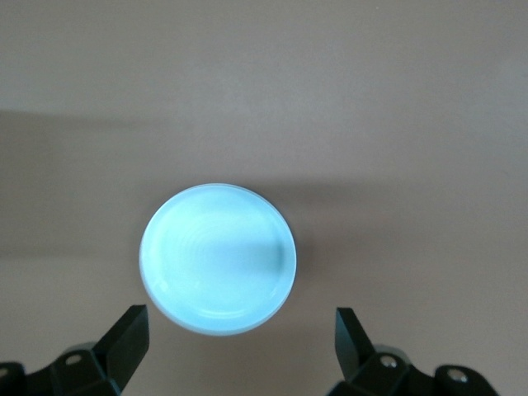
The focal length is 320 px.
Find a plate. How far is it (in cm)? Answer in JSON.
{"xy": [219, 260], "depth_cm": 39.0}
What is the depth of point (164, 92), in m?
0.36
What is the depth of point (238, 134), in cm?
36.9
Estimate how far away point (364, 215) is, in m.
0.38
